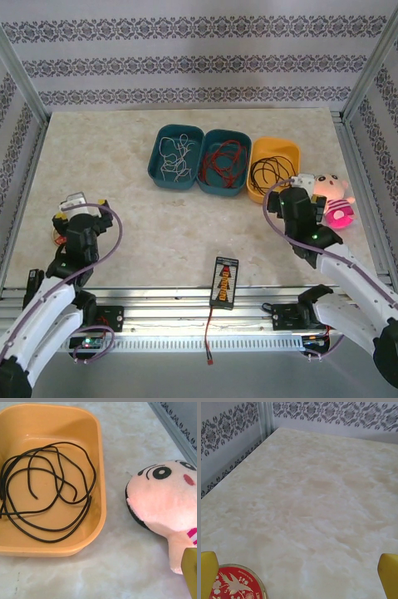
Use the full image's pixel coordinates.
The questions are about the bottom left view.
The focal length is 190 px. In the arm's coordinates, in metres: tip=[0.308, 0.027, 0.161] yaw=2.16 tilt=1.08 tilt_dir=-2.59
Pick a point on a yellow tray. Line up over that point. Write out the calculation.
Yellow tray: at (101, 480)
Spot straight below the gripper: (80, 594)
Offset right in the image ≈ 0.020 m
Offset up in the image ≈ 0.116 m
Image right, in the arm's axes = (cos(yaw), sin(yaw)) = (cos(2.16), sin(2.16)) = (-0.556, 0.831)
Image up, in the arm's axes = (-sin(yaw), cos(yaw)) = (-0.831, -0.556)
Move = offset right × image right + offset up × image up = 0.020 × (-0.556, 0.831) + 0.116 × (-0.831, -0.556) = (-0.108, -0.048) m
Target = tip + move = (0.308, 0.027) + (-0.108, -0.048) = (0.200, -0.021) m
Length of the move = √((-0.108)² + (-0.048)²) = 0.118 m
Lined up already (within 0.02 m)? 0.118 ≥ 0.02, so no
